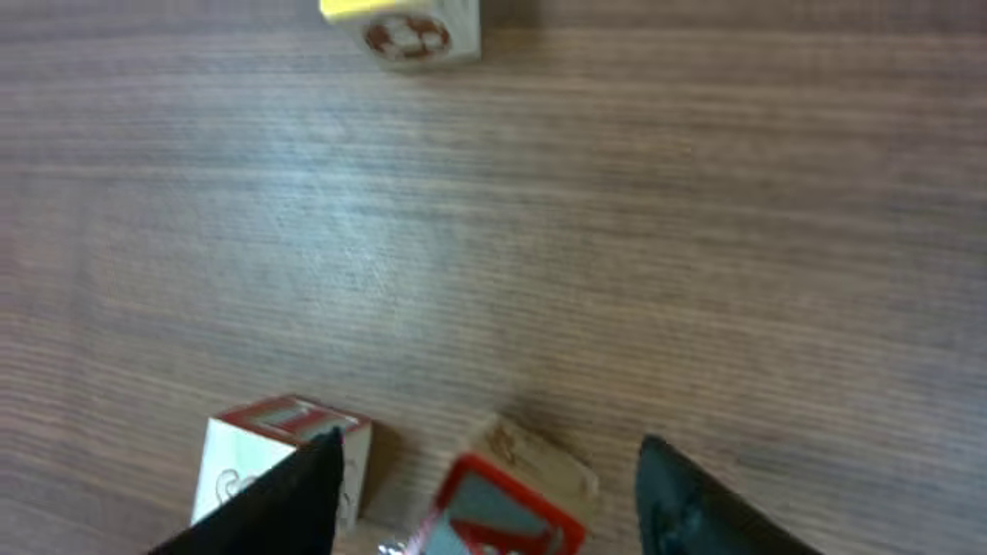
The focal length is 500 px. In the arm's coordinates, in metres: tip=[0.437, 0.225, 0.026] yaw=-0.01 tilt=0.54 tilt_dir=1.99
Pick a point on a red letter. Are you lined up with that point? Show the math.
Red letter: pixel (501, 509)
Where the gripper would land: (504, 439)
Offset right in the picture: about 0.001 m
Offset up in the picture: about -0.012 m
Picture right, in the arm's axes = (cos(yaw), sin(yaw)) = (cos(-0.01), sin(-0.01)) = (1.000, -0.010)
Picture up, in the arm's axes = (-sin(yaw), cos(yaw)) = (0.010, 1.000)
Move = offset right * picture right + offset up * picture up = 0.001 * (1.000, -0.010) + (-0.012) * (0.010, 1.000) = (0.001, -0.012) m
Goal = tip + move = (0.437, 0.225) + (0.001, -0.012) = (0.438, 0.213) m
Length of the move = sqrt(0.001^2 + (-0.012)^2) = 0.012 m
Lined up (within 0.02 m)? 0.012 < 0.02, so yes
